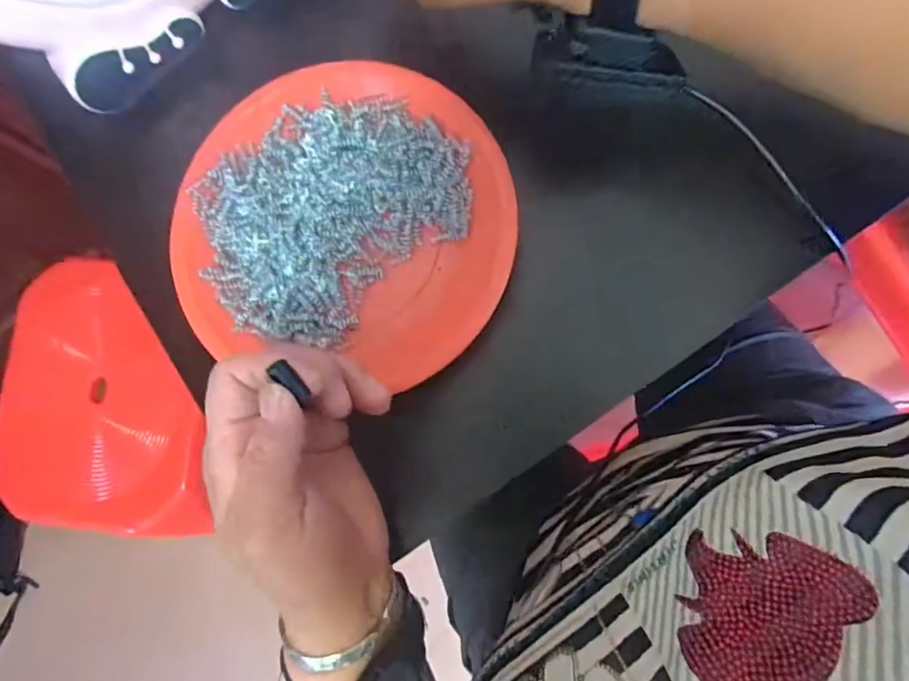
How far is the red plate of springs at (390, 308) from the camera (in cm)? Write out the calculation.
Edge pixels: (169, 227), (518, 227)
Actual span: about 20.3 cm
Span in pixels = 518 - 169 = 349 px
Focal length: about 560 px
Distance from the camera = focal length * actual span / span in pixels = 560 * 20.3 / 349 = 32.6 cm
